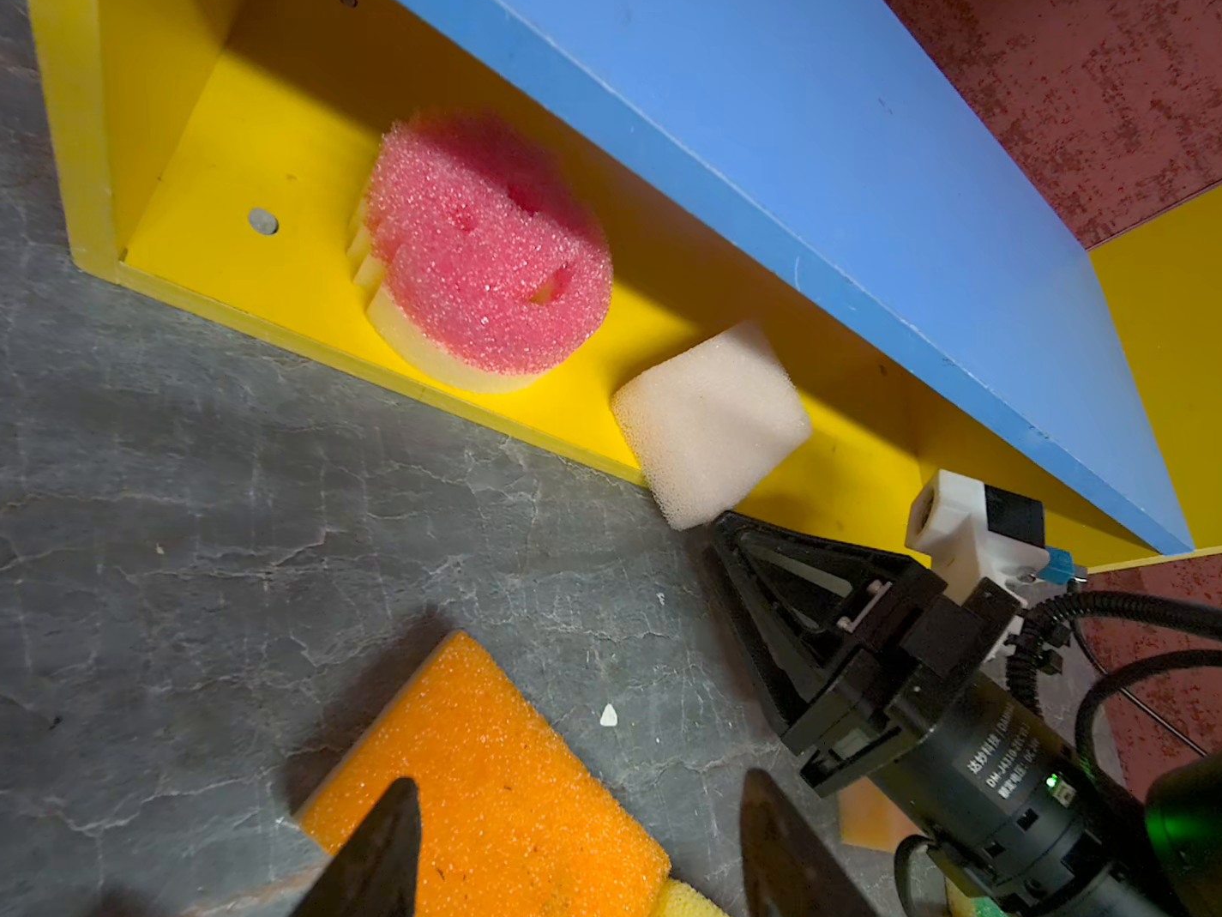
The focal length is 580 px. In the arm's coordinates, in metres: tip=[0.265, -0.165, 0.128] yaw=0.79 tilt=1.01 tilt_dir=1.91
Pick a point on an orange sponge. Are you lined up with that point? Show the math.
Orange sponge: at (512, 819)
Spot straight below the gripper: (359, 777)
Error right in the image ≈ 0.044 m
Error up in the image ≈ -0.012 m
Image right, in the arm's axes = (cos(yaw), sin(yaw)) = (cos(0.79), sin(0.79)) = (0.704, 0.710)
Image up, in the arm's axes = (-sin(yaw), cos(yaw)) = (-0.710, 0.704)
Move = error right × image right + error up × image up = 0.044 × (0.704, 0.710) + (-0.012) × (-0.710, 0.704) = (0.039, 0.023) m
Target = tip + move = (0.265, -0.165) + (0.039, 0.023) = (0.304, -0.142) m
Length of the move = √(0.039² + 0.023²) = 0.045 m
Lined up (within 0.02 m)? 0.045 ≥ 0.02, so no
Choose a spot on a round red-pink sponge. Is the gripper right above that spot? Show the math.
Round red-pink sponge: at (484, 249)
Spot straight below the gripper: (359, 777)
Error right in the image ≈ 0.007 m
Error up in the image ≈ 0.165 m
Image right, in the arm's axes = (cos(yaw), sin(yaw)) = (cos(0.79), sin(0.79)) = (0.704, 0.710)
Image up, in the arm's axes = (-sin(yaw), cos(yaw)) = (-0.710, 0.704)
Move = error right × image right + error up × image up = 0.007 × (0.704, 0.710) + 0.165 × (-0.710, 0.704) = (-0.112, 0.121) m
Target = tip + move = (0.265, -0.165) + (-0.112, 0.121) = (0.153, -0.044) m
Length of the move = √((-0.112)² + 0.121²) = 0.165 m
Lined up (within 0.02 m)? 0.165 ≥ 0.02, so no
